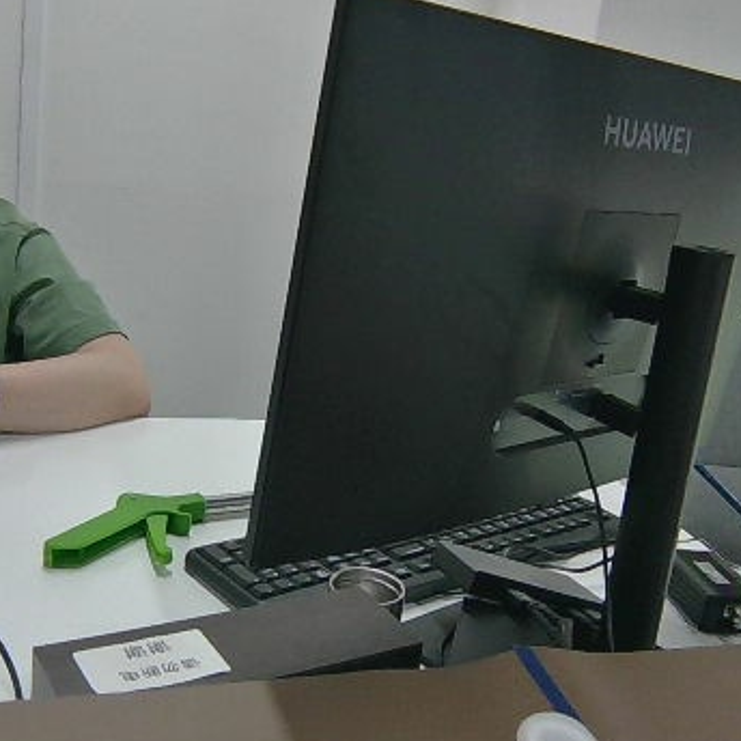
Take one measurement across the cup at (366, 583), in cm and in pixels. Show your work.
Actual span ~ 5.5 cm
Endpoints: (337, 571), (404, 599)
Span in the image = sqrt((404 - 337)**2 + (599 - 571)**2) = 73 px
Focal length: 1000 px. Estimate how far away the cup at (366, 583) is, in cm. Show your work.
Distance = focal length * actual span / span in the image = 1000 * 5.5 / 73 = 75.3 cm
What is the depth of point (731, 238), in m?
0.78
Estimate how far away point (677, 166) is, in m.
0.69
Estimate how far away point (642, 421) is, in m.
0.66
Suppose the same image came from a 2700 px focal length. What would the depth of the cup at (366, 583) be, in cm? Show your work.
Distance = focal length * actual span / span in the image = 2700 * 5.5 / 73 = 203.4 cm
